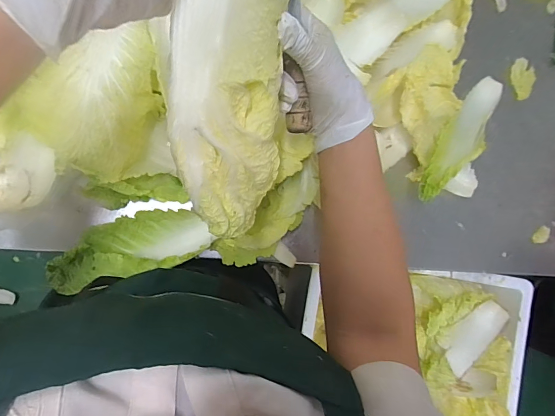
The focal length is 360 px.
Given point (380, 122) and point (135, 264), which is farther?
point (380, 122)

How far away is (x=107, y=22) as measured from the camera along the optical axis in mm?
219

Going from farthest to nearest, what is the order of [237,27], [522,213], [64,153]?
[522,213] > [64,153] > [237,27]

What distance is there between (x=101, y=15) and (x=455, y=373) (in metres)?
0.661

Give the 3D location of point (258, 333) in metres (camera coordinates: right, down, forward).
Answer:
(-0.015, 0.096, 0.275)

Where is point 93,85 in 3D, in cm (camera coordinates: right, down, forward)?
(-19.7, -13.1, 38.6)

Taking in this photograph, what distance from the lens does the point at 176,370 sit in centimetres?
21.3

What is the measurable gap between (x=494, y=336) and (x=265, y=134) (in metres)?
0.535

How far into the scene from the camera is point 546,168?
2.017ft

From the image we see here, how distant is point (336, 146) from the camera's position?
0.350 metres

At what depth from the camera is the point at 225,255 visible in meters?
0.493

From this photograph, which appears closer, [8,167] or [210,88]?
[210,88]

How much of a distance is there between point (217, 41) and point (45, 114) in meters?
0.267

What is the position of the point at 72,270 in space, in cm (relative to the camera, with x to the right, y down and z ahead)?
(-27.0, 8.3, 47.5)

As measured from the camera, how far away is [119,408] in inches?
7.95

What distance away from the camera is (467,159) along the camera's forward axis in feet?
1.663

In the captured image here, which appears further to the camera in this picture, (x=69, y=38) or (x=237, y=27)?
(x=237, y=27)

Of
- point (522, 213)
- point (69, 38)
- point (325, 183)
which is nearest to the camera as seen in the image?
point (69, 38)

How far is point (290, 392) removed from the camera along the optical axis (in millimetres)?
218

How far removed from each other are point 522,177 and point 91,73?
65.1cm

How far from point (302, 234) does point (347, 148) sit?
198 mm

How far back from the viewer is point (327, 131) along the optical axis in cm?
34.9

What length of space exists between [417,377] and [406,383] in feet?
0.056
